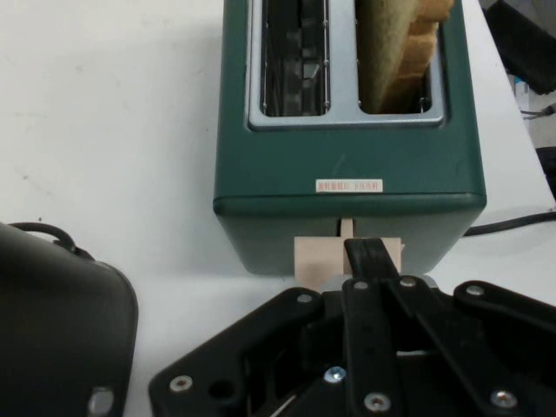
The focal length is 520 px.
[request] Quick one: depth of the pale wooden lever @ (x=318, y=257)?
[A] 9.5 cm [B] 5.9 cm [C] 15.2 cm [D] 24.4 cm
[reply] [D]
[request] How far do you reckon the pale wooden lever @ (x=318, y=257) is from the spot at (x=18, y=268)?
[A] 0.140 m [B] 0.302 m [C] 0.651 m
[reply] [A]
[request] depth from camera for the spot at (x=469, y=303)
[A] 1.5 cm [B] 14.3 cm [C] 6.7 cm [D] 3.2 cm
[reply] [B]
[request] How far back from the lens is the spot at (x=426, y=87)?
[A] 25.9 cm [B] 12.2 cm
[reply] [A]
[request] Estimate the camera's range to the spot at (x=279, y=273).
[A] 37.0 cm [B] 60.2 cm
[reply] [A]
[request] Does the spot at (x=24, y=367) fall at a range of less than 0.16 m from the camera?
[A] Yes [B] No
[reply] [B]
